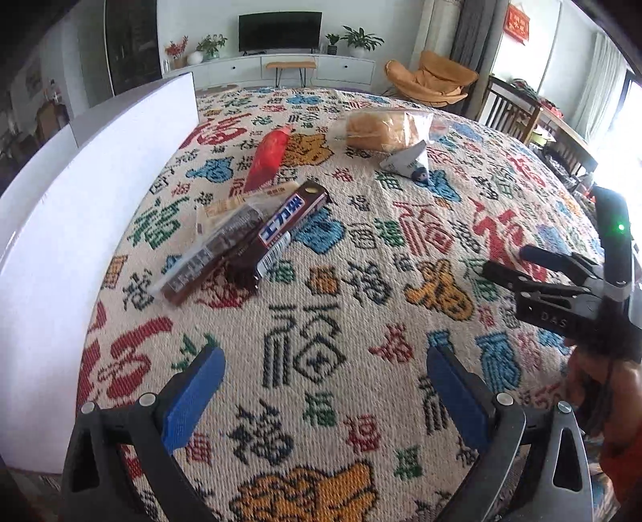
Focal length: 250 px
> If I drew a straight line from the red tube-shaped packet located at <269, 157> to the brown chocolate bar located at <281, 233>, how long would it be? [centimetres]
It's about 10.2 centimetres.
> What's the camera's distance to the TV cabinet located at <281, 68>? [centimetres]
It's about 183.8 centimetres away.
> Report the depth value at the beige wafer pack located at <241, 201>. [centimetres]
19.1 centimetres, roughly.
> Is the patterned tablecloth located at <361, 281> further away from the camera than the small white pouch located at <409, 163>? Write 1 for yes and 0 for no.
0
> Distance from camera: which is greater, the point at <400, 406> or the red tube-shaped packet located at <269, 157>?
That would be the red tube-shaped packet located at <269, 157>.
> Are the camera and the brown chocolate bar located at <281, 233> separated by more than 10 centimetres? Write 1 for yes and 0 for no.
1
